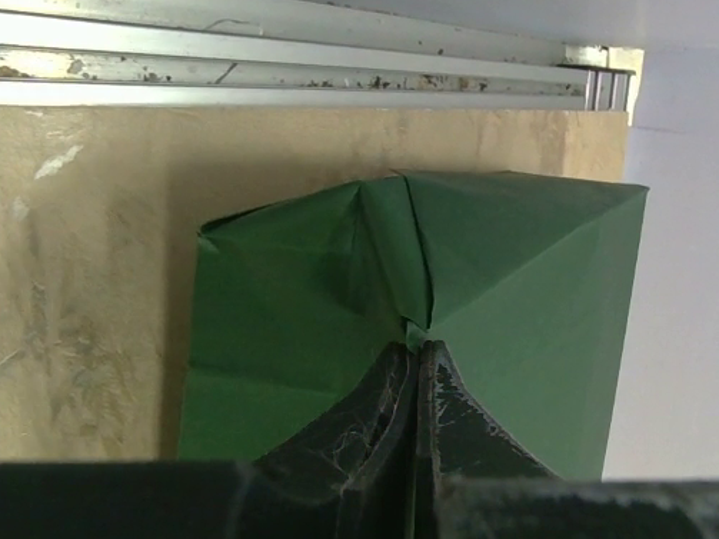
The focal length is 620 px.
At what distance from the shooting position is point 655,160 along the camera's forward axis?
47.5 cm

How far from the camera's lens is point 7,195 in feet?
0.605

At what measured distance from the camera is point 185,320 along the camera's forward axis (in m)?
0.232

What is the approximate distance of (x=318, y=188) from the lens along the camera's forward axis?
25.9cm

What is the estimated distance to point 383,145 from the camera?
0.914 ft

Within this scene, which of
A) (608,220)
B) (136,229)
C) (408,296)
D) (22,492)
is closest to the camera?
(22,492)

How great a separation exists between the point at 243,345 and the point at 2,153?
3.33 inches

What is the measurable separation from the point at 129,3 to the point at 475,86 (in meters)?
0.199

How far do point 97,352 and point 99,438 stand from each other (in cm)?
3.0

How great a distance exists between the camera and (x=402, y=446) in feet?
0.287

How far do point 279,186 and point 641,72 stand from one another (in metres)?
0.372

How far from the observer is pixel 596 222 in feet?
0.759

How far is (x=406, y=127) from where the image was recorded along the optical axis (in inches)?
11.30

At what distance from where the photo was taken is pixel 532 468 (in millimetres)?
74

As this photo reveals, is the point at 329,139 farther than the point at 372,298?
Yes

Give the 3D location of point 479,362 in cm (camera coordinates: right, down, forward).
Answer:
(3.5, 2.7, 17.4)

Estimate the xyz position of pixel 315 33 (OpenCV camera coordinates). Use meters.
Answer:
(-0.019, -0.106, 0.278)

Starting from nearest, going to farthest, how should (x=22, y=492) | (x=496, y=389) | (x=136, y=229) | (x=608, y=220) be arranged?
(x=22, y=492), (x=496, y=389), (x=136, y=229), (x=608, y=220)

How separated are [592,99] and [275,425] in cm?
36.7

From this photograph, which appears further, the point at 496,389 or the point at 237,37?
the point at 237,37

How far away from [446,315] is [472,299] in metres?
0.012

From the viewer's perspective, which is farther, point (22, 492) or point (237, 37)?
point (237, 37)

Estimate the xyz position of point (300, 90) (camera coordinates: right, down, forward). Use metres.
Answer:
(-0.024, -0.078, 0.272)
